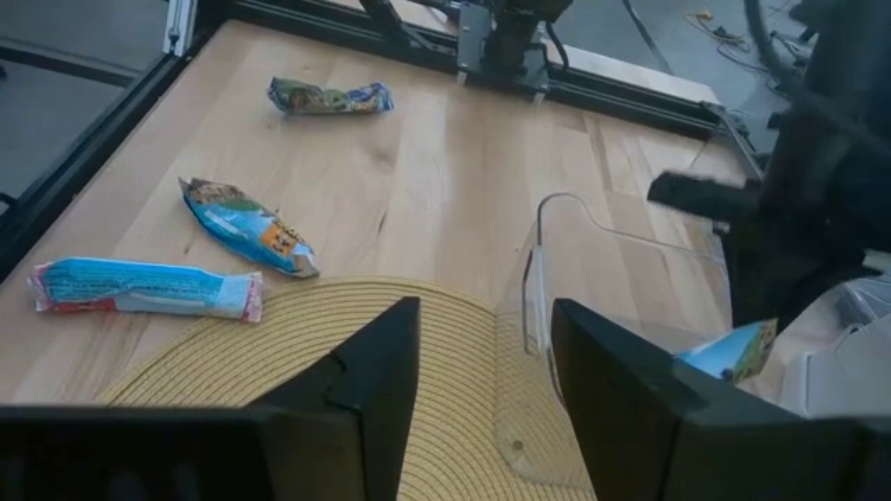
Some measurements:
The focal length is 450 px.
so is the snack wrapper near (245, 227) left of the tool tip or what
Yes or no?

yes

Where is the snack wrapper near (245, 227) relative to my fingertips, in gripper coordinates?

15.8 centimeters to the left, 4.6 centimeters down, 22.1 centimeters forward

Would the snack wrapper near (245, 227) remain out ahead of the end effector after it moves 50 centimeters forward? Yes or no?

no

